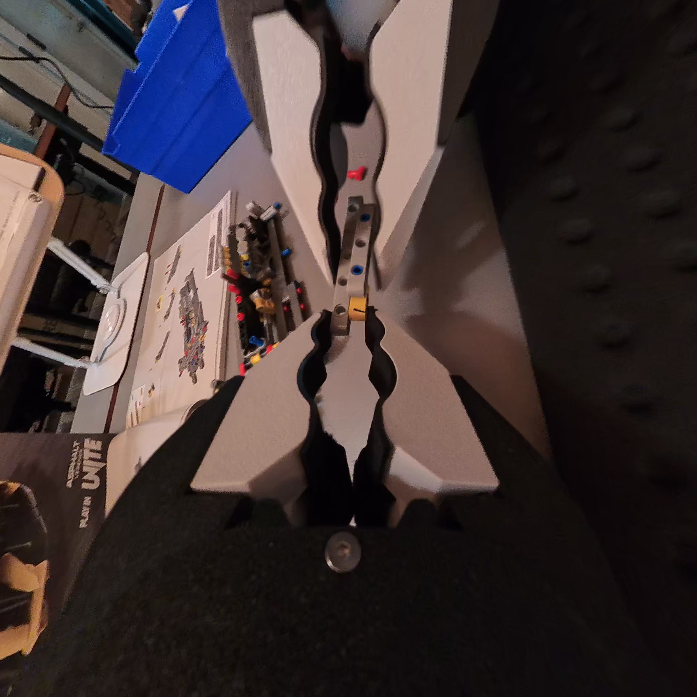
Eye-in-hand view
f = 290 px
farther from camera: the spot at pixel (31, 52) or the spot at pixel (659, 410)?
the spot at pixel (31, 52)
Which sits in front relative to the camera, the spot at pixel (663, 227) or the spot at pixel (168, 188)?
the spot at pixel (663, 227)
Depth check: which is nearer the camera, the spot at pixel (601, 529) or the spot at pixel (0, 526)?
the spot at pixel (601, 529)
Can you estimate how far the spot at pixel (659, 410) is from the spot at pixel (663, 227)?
6.3cm
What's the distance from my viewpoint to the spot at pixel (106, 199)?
331.1cm
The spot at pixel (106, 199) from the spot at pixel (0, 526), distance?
430.8cm
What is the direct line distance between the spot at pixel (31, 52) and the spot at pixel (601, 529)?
596.1cm
